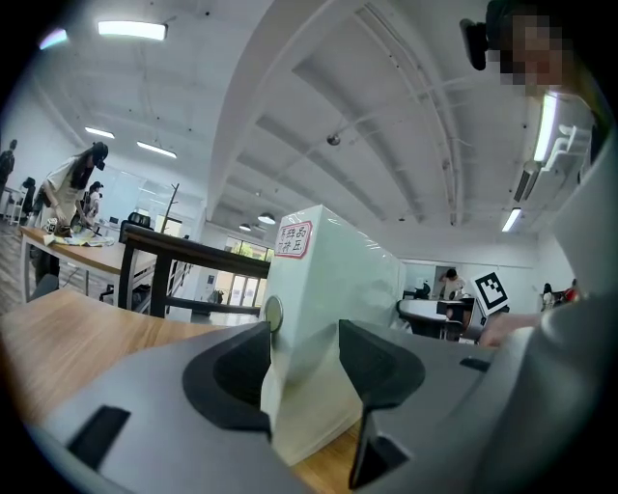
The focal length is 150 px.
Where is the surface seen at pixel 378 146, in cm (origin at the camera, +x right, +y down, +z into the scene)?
(143.2, -211.1, 246.1)

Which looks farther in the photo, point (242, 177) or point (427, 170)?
point (242, 177)

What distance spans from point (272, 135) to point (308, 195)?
105.14 inches

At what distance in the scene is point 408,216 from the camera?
4.865 meters

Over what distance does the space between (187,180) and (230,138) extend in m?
3.898

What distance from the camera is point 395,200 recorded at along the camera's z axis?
4210 mm

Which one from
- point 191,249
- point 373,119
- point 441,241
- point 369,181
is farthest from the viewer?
point 441,241

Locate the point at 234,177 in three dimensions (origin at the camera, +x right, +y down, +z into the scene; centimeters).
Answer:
(-265.1, -258.7, 460.8)

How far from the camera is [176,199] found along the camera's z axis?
4.011 metres

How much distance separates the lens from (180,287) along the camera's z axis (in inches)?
84.44

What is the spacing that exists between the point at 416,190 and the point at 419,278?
4079mm

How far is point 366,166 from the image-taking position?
128.38 inches

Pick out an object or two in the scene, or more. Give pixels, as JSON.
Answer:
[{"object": "small round sticker", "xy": [272, 314]}]

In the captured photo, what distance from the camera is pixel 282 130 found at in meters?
2.744

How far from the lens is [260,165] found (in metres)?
4.037

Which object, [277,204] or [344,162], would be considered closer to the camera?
[344,162]

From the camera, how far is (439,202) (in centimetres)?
334.4

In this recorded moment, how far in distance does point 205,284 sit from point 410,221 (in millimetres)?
9968
